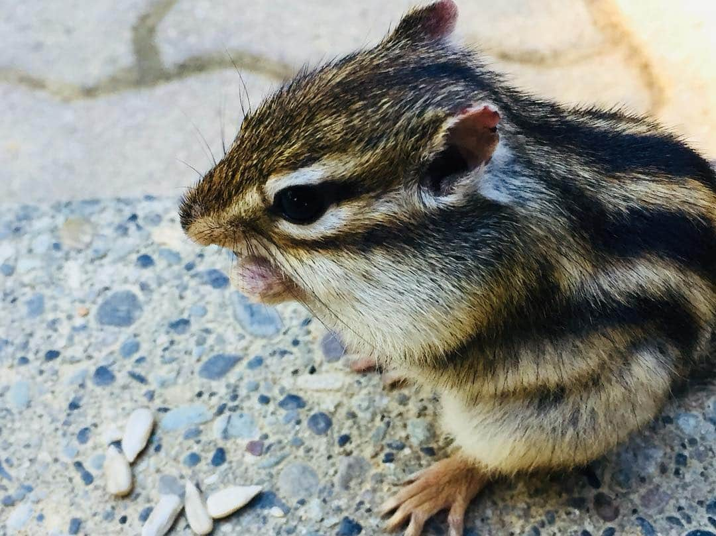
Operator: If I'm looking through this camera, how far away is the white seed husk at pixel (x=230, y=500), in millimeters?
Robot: 223
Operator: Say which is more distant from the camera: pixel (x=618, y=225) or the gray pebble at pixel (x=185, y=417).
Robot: gray pebble at pixel (x=185, y=417)
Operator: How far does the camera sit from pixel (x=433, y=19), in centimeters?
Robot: 20.4
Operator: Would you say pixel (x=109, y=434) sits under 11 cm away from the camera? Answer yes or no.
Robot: No
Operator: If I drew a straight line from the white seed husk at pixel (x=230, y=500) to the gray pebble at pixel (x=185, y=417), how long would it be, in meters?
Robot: 0.021
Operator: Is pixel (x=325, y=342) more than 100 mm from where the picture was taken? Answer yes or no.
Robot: Yes
